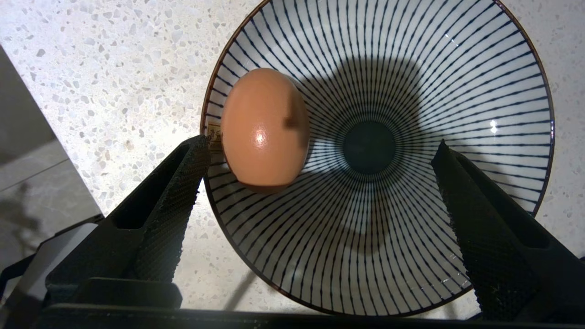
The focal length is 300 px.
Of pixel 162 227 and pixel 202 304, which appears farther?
pixel 202 304

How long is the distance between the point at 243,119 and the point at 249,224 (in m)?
0.062

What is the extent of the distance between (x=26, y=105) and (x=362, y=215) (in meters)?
1.175

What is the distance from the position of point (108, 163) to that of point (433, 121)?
191 mm

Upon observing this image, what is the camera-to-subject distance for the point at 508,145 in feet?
0.529

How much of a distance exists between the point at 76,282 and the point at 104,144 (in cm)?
12.9

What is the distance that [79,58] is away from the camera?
0.536ft

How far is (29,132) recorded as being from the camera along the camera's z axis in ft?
3.049

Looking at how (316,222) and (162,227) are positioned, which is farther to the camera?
(316,222)

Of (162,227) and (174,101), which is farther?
(174,101)

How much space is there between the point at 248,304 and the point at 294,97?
13.4cm

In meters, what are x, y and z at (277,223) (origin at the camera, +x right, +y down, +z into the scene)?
(-0.009, 0.032, 0.160)

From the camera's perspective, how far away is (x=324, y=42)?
16.6 centimetres

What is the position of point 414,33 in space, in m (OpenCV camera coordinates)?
(0.068, -0.074, 0.164)

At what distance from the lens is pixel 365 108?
0.179 metres

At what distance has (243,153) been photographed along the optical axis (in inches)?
4.39

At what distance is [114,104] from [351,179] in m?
0.144

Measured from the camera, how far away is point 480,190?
90 mm

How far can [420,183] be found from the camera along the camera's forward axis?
6.90 inches

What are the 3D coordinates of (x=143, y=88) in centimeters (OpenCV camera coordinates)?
(-8.5, -4.3, 16.8)

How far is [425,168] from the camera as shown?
17.5cm
